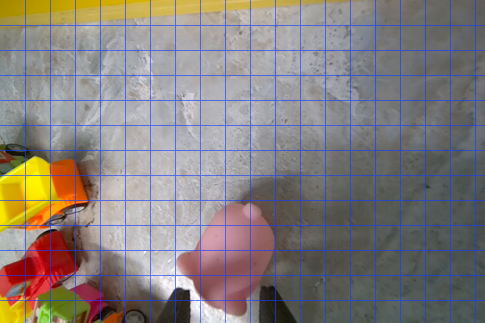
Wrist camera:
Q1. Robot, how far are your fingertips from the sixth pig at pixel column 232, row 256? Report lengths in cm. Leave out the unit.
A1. 2

